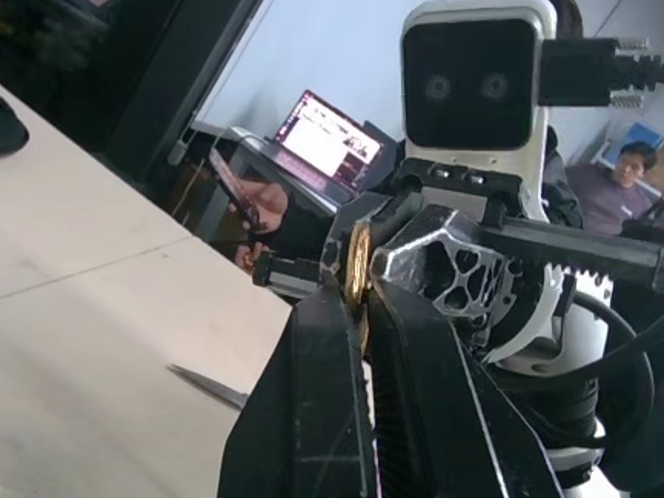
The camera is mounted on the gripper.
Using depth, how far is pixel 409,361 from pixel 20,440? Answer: 30.8 centimetres
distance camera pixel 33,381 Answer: 35.4 centimetres
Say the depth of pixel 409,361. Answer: 7.2 centimetres
